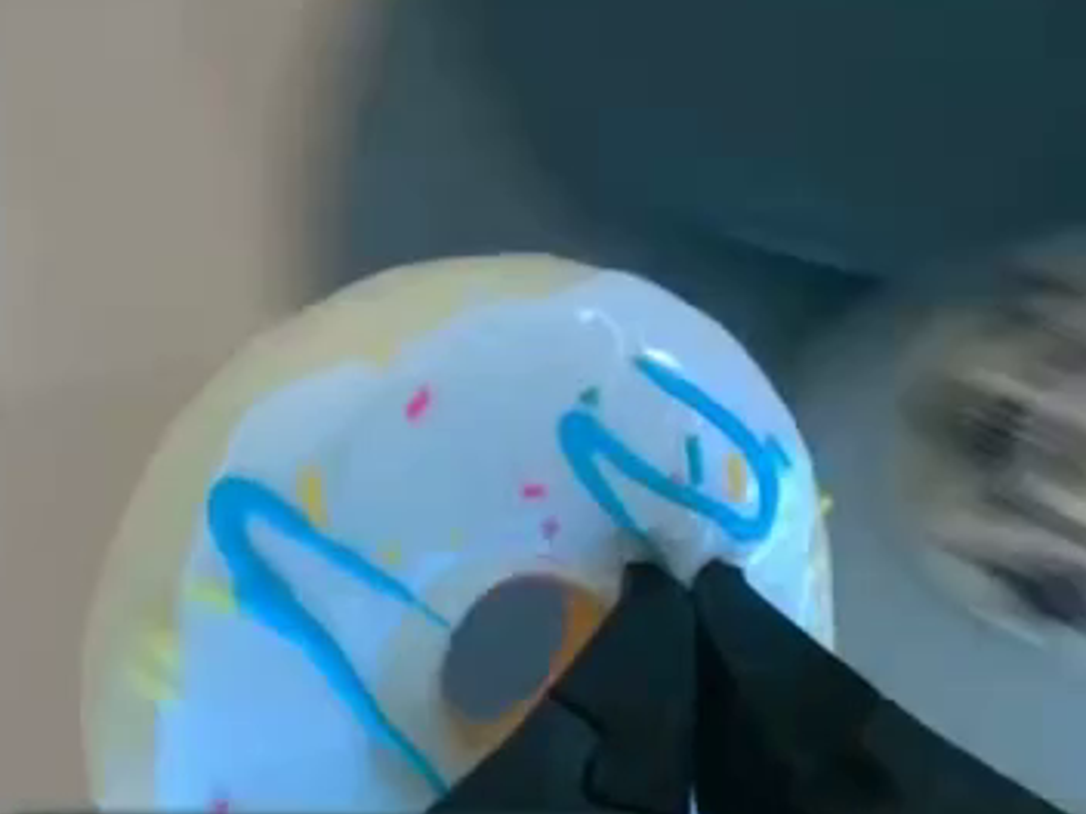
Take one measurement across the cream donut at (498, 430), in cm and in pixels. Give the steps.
Actual size: about 8.0 cm
Opposite edges: (89, 669), (771, 389)
Size in pixels = sqrt((771 - 89)^2 + (669 - 389)^2) = 737 px
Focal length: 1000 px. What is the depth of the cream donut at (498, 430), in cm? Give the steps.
Depth = focal length * actual size / size in pixels = 1000 * 8.0 / 737 = 10.9 cm
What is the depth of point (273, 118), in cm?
22.9
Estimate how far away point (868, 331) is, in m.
0.221
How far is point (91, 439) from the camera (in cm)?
22.0
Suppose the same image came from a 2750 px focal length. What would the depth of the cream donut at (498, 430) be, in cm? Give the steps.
Depth = focal length * actual size / size in pixels = 2750 * 8.0 / 737 = 29.9 cm
